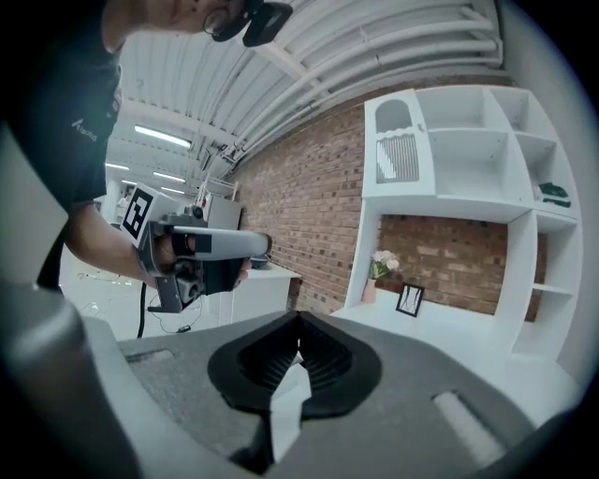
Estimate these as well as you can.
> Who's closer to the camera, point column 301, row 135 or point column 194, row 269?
Point column 194, row 269 sits closer.
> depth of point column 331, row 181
Its depth is about 1.17 metres.
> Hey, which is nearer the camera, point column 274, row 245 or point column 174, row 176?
Point column 274, row 245 is closer to the camera.
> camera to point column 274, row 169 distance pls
Depth: 1.89 metres.
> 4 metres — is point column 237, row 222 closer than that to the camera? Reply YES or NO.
YES
